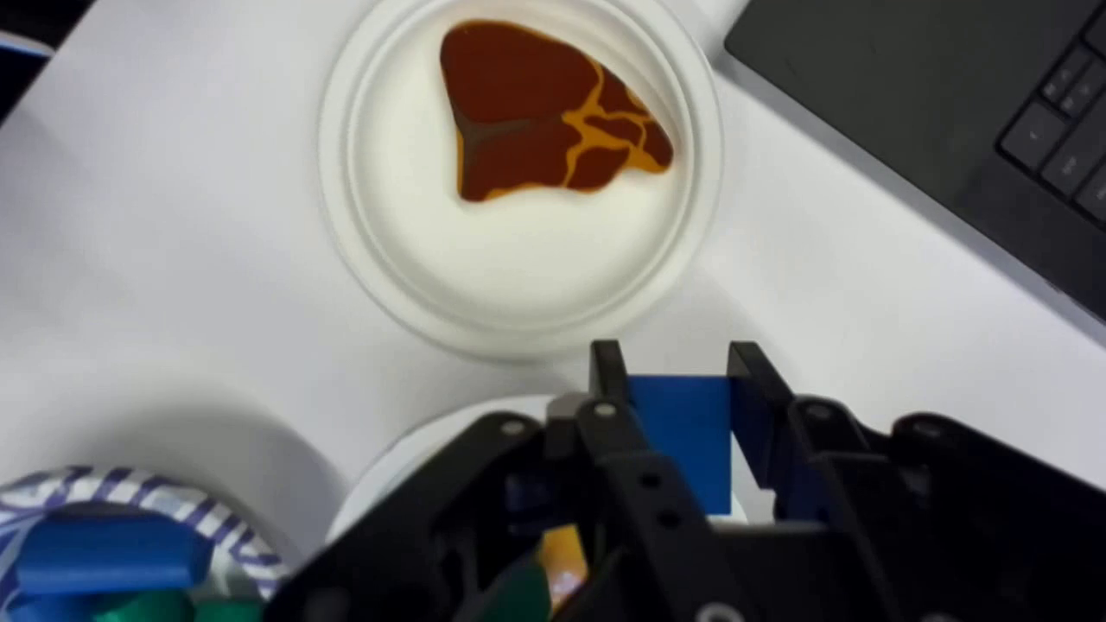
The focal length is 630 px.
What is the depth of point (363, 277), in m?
0.257
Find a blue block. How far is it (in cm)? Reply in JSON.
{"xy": [687, 445], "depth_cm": 16.9}
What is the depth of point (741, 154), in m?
0.256
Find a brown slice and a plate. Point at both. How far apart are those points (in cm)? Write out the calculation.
Brown slice: at (523, 96), depth ≈ 24.6 cm
Plate: at (518, 268), depth ≈ 26.3 cm
Gap across the image ≈ 6.6 cm
Depth gap = 26.3 − 24.6 = 1.7 cm
Total distance = √(gap across the image² + depth gap²) = √(6.6² + 1.7²) = 6.8 cm
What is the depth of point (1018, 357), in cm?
28.1
